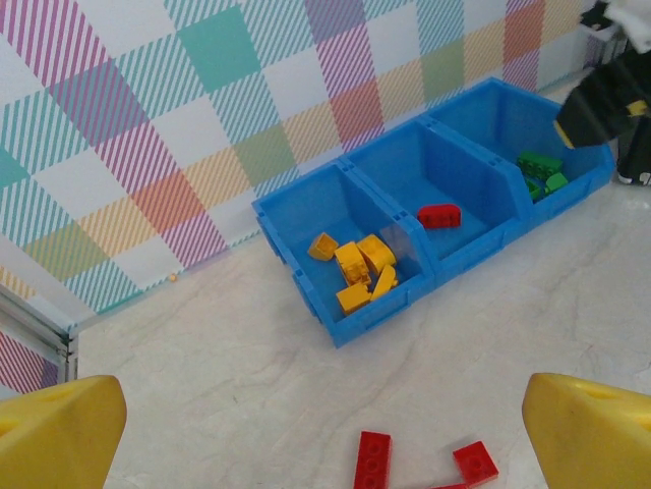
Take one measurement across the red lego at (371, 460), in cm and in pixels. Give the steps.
True size ≈ 3.1 cm
Opposite edges: (358, 459), (389, 462)
Size in the image = sqrt((389 - 358)^2 + (462 - 459)^2) = 31 px
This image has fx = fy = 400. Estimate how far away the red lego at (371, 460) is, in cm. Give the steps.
Depth = focal length * true size / size in the image = 400 * 3.1 / 31 = 40.0 cm
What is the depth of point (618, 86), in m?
0.351
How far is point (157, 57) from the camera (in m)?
0.515
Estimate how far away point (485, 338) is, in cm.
48.7
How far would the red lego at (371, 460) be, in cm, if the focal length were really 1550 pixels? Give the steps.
Depth = focal length * true size / size in the image = 1550 * 3.1 / 31 = 155.0 cm
